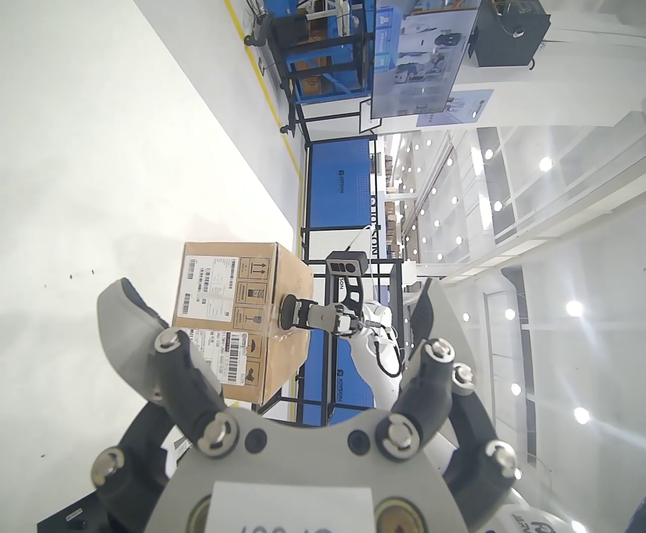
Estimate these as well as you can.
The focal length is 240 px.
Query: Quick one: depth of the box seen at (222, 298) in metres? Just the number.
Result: 0.36
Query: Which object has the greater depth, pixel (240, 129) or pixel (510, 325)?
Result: pixel (510, 325)
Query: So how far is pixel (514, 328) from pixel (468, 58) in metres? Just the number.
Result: 4.35
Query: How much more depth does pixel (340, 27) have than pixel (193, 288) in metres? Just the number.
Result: 1.87
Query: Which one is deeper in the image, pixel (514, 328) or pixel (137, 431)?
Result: pixel (514, 328)
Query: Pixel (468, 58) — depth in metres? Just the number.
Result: 2.87
